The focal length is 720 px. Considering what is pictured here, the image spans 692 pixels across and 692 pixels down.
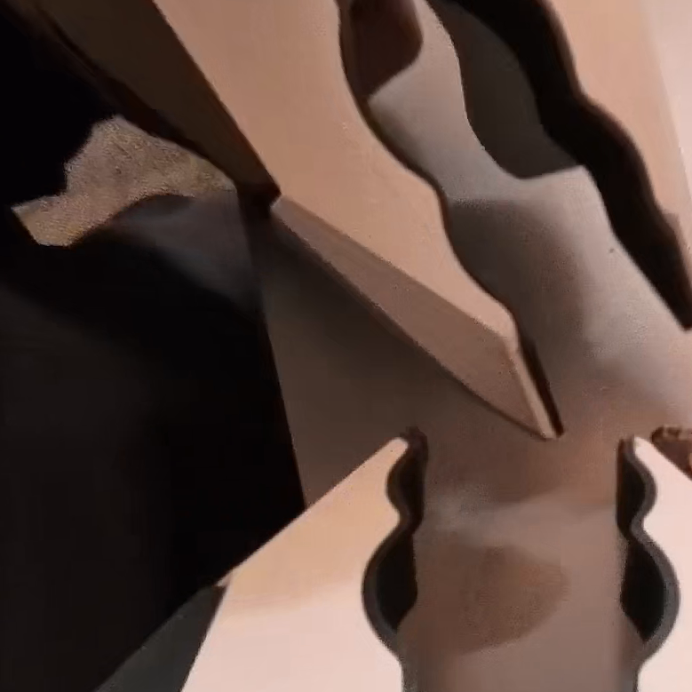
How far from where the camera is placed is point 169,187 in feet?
2.66

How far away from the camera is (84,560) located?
18.2 centimetres

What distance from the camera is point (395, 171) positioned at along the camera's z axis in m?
0.13

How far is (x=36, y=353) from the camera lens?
226 millimetres

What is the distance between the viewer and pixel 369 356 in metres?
0.20

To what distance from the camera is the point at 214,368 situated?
0.732ft
